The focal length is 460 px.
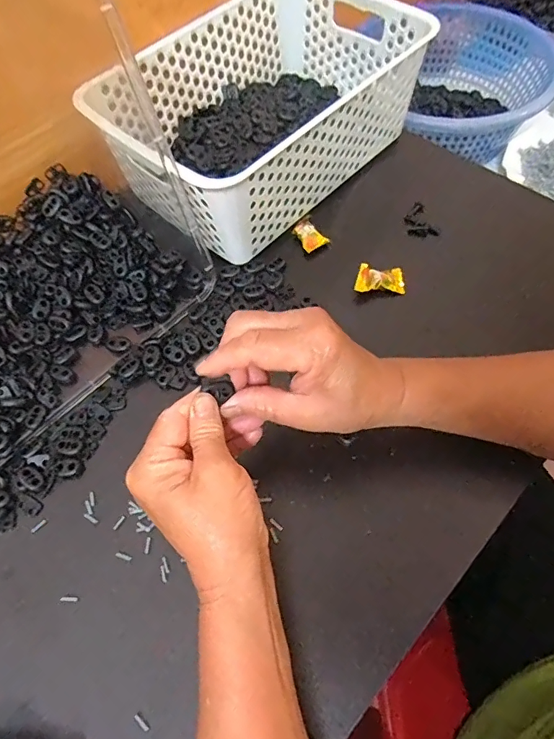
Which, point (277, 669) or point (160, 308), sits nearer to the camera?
point (277, 669)

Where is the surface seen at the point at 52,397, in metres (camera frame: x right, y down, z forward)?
(-0.186, 0.023, 0.383)

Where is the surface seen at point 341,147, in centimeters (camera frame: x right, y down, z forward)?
(6.1, -21.3, 44.3)

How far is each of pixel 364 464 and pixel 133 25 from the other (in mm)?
468

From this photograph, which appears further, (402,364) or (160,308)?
(160,308)

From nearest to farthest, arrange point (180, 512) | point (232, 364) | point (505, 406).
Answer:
point (180, 512) < point (232, 364) < point (505, 406)

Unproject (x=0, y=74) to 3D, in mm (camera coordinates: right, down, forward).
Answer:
(-225, -239, 376)

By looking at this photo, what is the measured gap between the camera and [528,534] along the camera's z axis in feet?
1.458

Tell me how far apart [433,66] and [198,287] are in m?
0.596

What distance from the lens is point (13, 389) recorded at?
1.266ft

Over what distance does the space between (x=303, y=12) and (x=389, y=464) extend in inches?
20.37

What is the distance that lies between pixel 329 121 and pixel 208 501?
33.6cm

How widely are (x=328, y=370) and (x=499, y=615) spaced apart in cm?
35.8

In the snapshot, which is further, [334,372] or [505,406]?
[505,406]

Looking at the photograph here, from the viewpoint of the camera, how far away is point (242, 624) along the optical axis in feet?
0.785

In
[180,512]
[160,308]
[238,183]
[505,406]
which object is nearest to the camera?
[180,512]

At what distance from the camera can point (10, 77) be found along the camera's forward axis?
0.381m

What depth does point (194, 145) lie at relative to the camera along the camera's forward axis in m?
0.472

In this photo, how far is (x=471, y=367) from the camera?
31.5 cm

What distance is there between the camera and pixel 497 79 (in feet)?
2.267

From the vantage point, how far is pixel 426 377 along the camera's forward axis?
11.87 inches

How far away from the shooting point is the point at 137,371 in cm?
39.9

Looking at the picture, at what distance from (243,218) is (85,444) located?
23.0 centimetres
